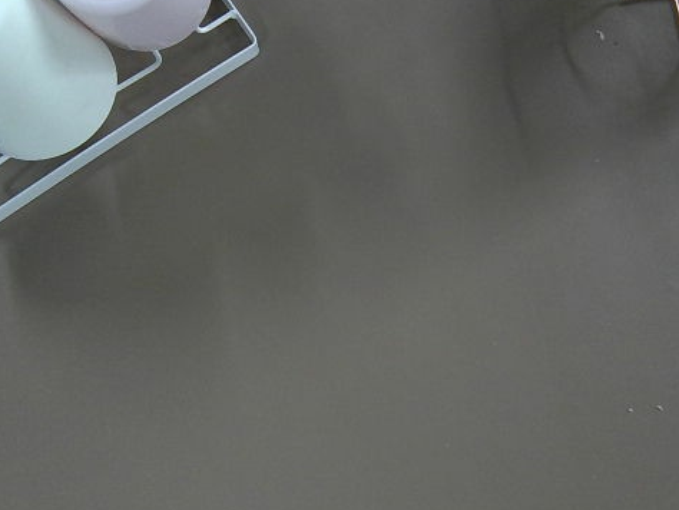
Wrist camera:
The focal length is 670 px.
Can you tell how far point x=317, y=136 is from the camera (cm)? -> Maybe 41.9 centimetres.
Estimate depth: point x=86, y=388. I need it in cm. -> Roughly 39.4 centimetres from the viewpoint.
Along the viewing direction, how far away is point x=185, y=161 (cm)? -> Close to 41.6 centimetres.
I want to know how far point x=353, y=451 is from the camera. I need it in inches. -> About 15.4 inches.
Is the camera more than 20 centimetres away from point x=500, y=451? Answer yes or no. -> yes
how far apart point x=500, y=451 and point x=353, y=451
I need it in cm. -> roughly 8.6 centimetres
